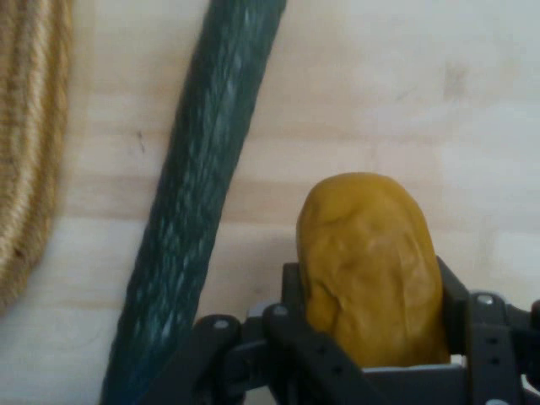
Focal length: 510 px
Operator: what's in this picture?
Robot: a black gripper is holding a lumpy mustard-yellow object that looks like a potato above a light wooden surface, with a long green cucumber and the edge of a woven, straw-colored item to the left.
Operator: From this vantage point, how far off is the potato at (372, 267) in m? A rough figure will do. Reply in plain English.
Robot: It's roughly 0.15m from the lens.
